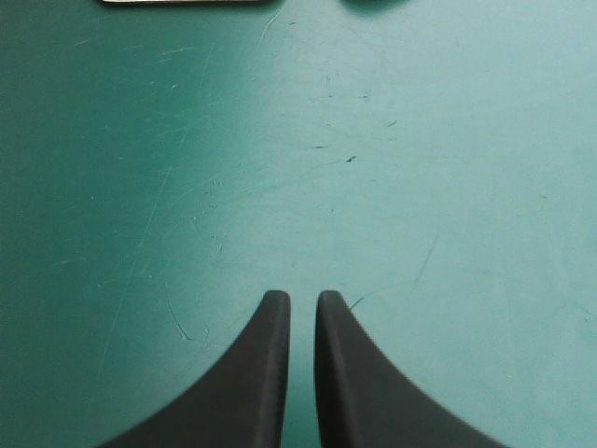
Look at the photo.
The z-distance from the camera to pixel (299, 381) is 20.7 centimeters.
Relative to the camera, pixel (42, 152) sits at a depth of 24.8 centimeters.
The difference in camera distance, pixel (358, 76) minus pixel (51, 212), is 3.6 centimeters.
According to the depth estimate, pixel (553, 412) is 20.5 centimeters from the camera.
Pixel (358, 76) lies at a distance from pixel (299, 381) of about 17.1 centimeters.
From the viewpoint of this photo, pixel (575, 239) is 23.5 centimeters away.
